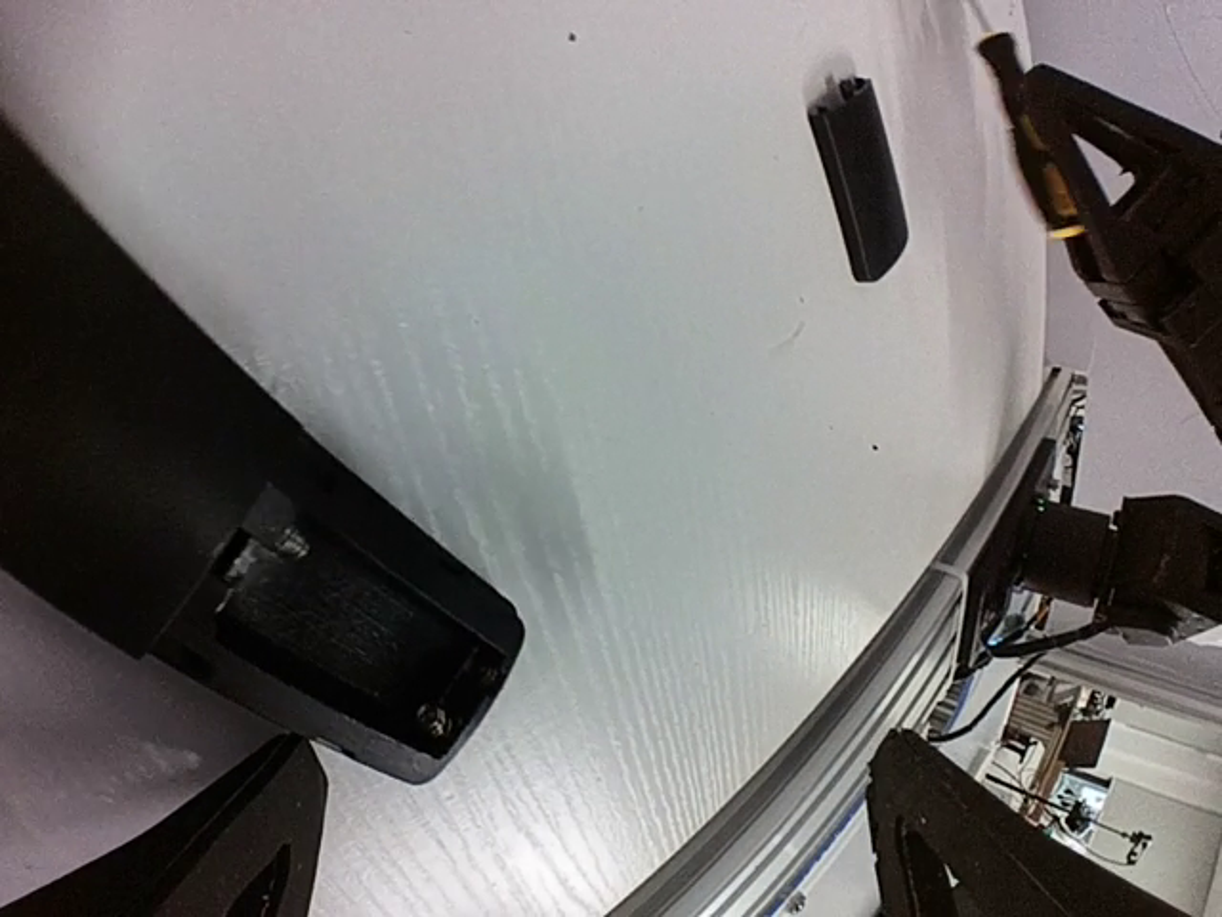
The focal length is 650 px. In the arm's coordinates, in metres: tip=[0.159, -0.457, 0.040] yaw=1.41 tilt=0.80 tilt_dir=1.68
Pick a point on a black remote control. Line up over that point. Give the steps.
Black remote control: pixel (344, 631)
Going straight down, the gripper lands at: (500, 719)
Offset right in the picture ≈ -0.025 m
Offset up in the picture ≈ 0.028 m
Picture right, in the arm's axes = (cos(yaw), sin(yaw)) = (cos(1.41), sin(1.41)) = (0.160, 0.987)
Picture up, in the arm's axes = (-sin(yaw), cos(yaw)) = (-0.987, 0.160)
Move = offset right × picture right + offset up × picture up = -0.025 × (0.160, 0.987) + 0.028 × (-0.987, 0.160) = (-0.032, -0.020) m
Goal = tip + move = (0.159, -0.457) + (-0.032, -0.020) = (0.127, -0.477) m
Distance to move = √((-0.032)² + (-0.020)²) = 0.038 m
Lined up before the move (within 0.02 m)? 0.038 ≥ 0.02, so no
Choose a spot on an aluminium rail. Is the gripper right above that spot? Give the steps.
Aluminium rail: pixel (898, 631)
Going straight down, the gripper lands at: (500, 719)
Offset right in the picture ≈ 0.215 m
Offset up in the picture ≈ -0.075 m (measured parallel to the ground, though from here the point appears above the landing spot)
Picture right, in the arm's axes = (cos(yaw), sin(yaw)) = (cos(1.41), sin(1.41)) = (0.160, 0.987)
Picture up, in the arm's axes = (-sin(yaw), cos(yaw)) = (-0.987, 0.160)
Move = offset right × picture right + offset up × picture up = 0.215 × (0.160, 0.987) + (-0.075) × (-0.987, 0.160) = (0.108, 0.200) m
Goal = tip + move = (0.159, -0.457) + (0.108, 0.200) = (0.267, -0.257) m
Distance to move = √(0.108² + 0.200²) = 0.227 m
Lined up (within 0.02 m)? 0.227 ≥ 0.02, so no
